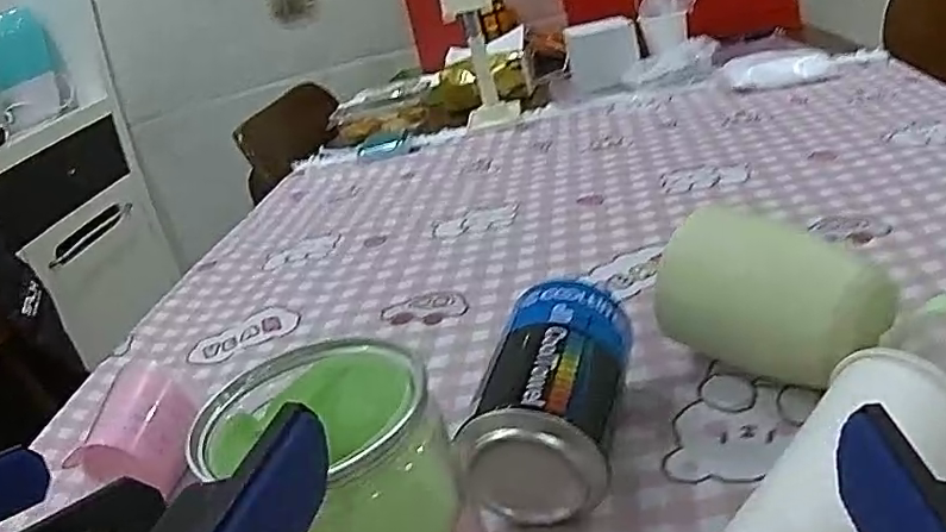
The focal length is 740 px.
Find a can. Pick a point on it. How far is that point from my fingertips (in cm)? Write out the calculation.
Where the fingertips would meet: at (583, 422), depth ≈ 12.9 cm
Can: at (533, 442), depth ≈ 27.5 cm
Forward = object depth − fingertip depth = 27.5 − 12.9 = 14.6 cm
Right of the fingertips ≈ -1.8 cm
Down from the fingertips ≈ 4.9 cm
Total distance = √(forward² + right² + down²) = √(14.6² + (-1.8)² + 4.9²) = 15.5 cm
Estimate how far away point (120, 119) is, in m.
1.50
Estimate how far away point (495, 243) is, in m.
0.61
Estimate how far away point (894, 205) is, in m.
0.52
